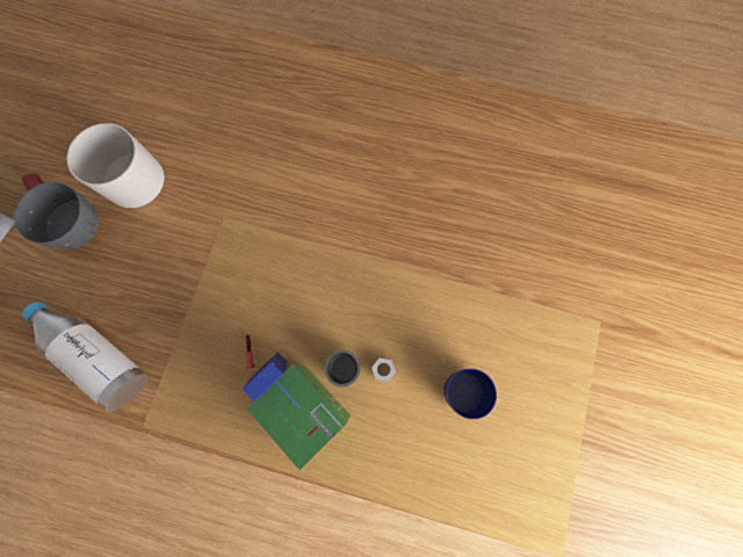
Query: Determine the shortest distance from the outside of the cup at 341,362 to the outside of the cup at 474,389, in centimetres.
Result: ~12.5 cm
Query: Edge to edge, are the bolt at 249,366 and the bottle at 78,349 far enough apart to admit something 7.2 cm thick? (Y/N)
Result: Y
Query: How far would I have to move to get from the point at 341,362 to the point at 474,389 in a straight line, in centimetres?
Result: ~20.6 cm
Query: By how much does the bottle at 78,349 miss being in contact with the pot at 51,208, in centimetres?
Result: ~8.8 cm
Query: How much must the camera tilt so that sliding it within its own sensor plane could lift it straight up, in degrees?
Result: ~77 degrees
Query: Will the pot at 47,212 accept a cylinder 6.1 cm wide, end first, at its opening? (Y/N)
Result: Y
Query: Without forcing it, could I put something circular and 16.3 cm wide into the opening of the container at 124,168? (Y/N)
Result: N
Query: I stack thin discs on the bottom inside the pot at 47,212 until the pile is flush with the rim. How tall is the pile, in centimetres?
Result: ~5.3 cm
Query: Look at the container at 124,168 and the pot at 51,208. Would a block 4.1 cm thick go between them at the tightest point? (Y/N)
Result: N
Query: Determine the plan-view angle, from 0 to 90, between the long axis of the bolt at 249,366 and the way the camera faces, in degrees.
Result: ~8 degrees
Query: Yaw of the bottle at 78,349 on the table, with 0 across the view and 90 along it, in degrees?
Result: ~37 degrees
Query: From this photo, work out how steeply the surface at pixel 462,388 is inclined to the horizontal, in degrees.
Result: ~0 degrees
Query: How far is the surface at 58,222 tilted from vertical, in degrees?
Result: ~90 degrees
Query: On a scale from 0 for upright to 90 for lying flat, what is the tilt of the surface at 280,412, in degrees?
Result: ~90 degrees
